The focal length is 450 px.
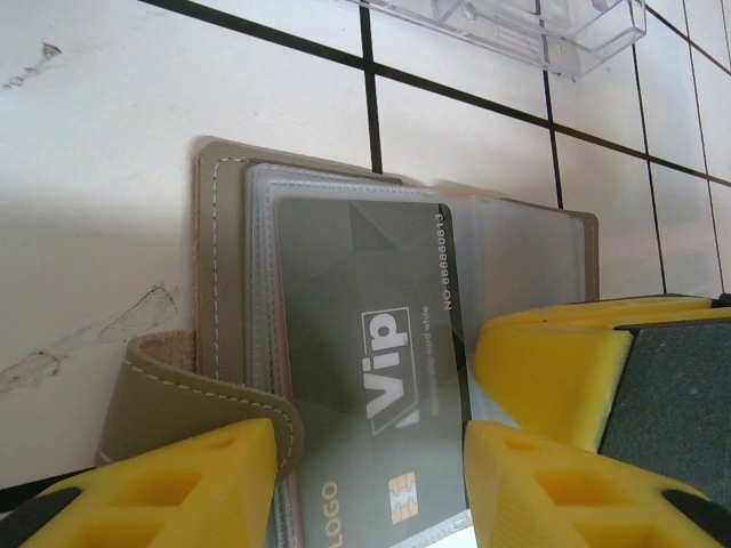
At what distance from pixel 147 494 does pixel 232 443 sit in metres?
0.015

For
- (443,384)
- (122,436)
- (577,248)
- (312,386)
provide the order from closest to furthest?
(122,436), (312,386), (443,384), (577,248)

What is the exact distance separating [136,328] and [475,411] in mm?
93

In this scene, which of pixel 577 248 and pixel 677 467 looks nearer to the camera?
pixel 677 467

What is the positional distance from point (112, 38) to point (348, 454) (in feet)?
0.341

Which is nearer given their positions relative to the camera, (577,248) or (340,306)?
(340,306)

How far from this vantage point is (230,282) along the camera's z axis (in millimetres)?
100

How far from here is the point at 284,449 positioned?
0.094 meters

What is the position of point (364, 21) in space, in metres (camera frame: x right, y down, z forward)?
(0.000, -0.077, 0.136)

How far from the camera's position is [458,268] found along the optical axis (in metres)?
0.133

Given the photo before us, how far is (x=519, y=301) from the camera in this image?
15.0 centimetres

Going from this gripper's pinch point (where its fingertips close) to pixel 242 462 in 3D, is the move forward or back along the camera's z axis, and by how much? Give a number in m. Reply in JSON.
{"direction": "back", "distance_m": 0.020}

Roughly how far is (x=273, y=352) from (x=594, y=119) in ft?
0.661

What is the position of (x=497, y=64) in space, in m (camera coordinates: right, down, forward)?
(0.052, -0.083, 0.175)

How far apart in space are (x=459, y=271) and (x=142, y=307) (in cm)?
8.5

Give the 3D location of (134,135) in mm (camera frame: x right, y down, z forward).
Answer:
(-48, -30, 94)

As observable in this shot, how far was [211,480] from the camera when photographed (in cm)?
6.7

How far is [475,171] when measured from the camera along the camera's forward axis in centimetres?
15.9

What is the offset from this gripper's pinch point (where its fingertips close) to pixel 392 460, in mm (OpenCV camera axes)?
(6, 11, 18)

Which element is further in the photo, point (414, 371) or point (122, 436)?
point (414, 371)

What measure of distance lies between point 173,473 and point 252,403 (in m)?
0.020

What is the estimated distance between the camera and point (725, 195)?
1.092ft

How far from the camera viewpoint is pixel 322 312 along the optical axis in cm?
10.5

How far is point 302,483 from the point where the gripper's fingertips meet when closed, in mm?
19

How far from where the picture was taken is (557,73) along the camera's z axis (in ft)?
0.664

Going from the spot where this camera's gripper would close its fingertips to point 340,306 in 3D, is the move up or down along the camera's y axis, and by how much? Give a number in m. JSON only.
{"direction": "up", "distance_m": 0.027}

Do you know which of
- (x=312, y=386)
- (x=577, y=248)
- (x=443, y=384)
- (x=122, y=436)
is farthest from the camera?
(x=577, y=248)
